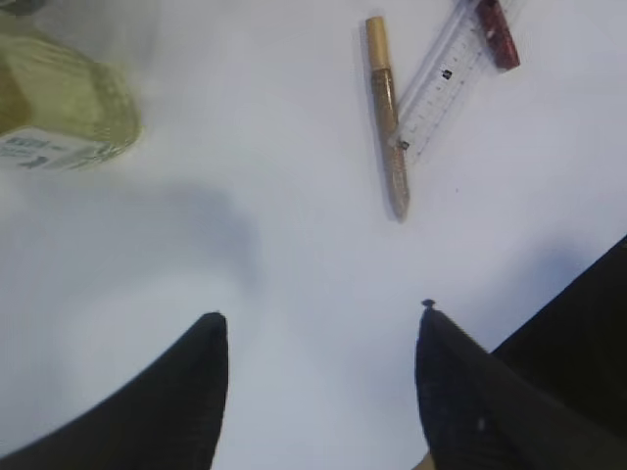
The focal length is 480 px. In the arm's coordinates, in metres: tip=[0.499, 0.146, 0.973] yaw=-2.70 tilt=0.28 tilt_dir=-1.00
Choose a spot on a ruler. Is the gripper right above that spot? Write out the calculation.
Ruler: pixel (458, 58)
Spot straight below the gripper: (330, 240)
Offset right in the picture ≈ 0.081 m
Offset up in the picture ≈ 0.119 m
Picture right, in the arm's axes = (cos(yaw), sin(yaw)) = (cos(-2.70), sin(-2.70)) = (-0.904, -0.427)
Picture up, in the arm's axes = (-sin(yaw), cos(yaw)) = (0.427, -0.904)
Move = offset right × picture right + offset up × picture up = 0.081 × (-0.904, -0.427) + 0.119 × (0.427, -0.904) = (-0.022, -0.142) m
Goal = tip + move = (0.499, 0.146) + (-0.022, -0.142) = (0.477, 0.004) m
Distance to move = √((-0.022)² + (-0.142)²) = 0.144 m
Lined up (within 0.02 m)? 0.144 ≥ 0.02, so no
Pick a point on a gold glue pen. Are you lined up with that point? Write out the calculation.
Gold glue pen: pixel (386, 112)
Spot straight below the gripper: (330, 240)
Offset right in the picture ≈ 0.035 m
Offset up in the picture ≈ 0.083 m
Picture right, in the arm's axes = (cos(yaw), sin(yaw)) = (cos(-2.70), sin(-2.70)) = (-0.904, -0.427)
Picture up, in the arm's axes = (-sin(yaw), cos(yaw)) = (0.427, -0.904)
Move = offset right × picture right + offset up × picture up = 0.035 × (-0.904, -0.427) + 0.083 × (0.427, -0.904) = (0.004, -0.090) m
Goal = tip + move = (0.499, 0.146) + (0.004, -0.090) = (0.503, 0.056) m
Distance to move = √(0.004² + (-0.090)²) = 0.090 m
Lined up (within 0.02 m)? 0.090 ≥ 0.02, so no
